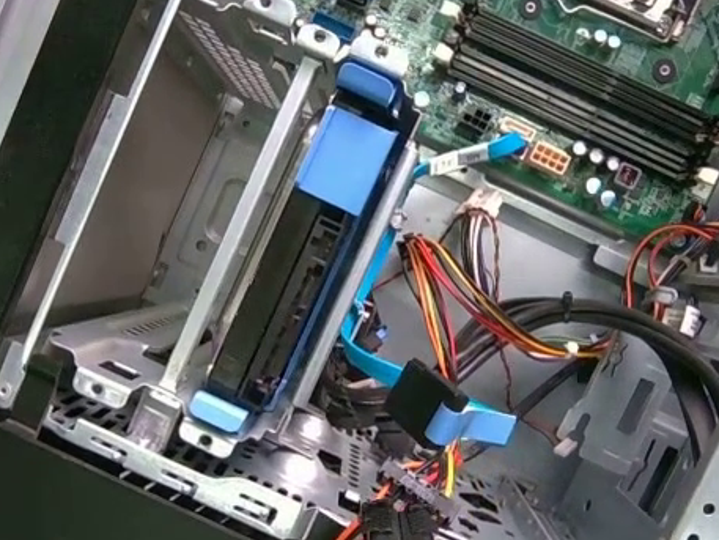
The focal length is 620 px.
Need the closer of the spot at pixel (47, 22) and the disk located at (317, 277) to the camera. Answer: the disk located at (317, 277)
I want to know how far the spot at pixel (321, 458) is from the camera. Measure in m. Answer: ~0.235 meters
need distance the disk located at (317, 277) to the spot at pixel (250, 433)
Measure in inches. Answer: ~2.1 inches
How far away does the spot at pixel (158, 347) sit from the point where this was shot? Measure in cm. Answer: ~23.5 centimeters
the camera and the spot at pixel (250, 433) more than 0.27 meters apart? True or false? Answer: false
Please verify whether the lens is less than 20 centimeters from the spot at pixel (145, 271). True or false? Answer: false
